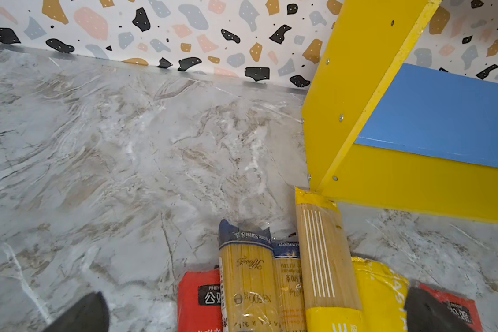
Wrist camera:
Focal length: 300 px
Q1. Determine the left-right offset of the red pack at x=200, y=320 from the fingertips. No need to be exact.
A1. 6 centimetres to the left

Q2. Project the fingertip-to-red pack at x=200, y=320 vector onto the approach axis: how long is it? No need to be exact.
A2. 14 centimetres

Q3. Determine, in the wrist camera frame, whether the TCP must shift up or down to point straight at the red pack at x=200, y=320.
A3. down

